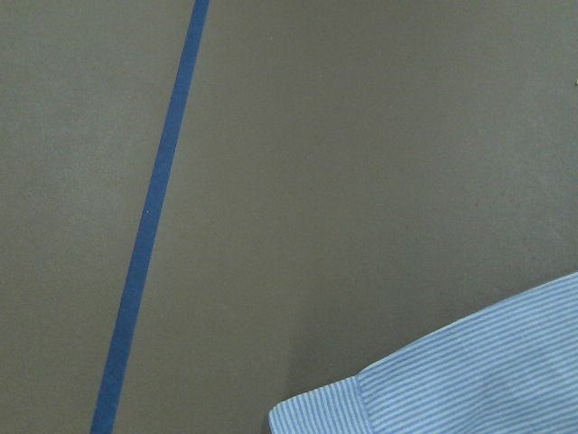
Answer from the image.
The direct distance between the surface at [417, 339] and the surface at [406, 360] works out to 0.013 m.
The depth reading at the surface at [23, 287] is 0.215 m.
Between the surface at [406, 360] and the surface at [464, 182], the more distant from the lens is the surface at [464, 182].
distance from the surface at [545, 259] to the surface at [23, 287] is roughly 0.273 m
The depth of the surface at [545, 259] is 0.222 m.
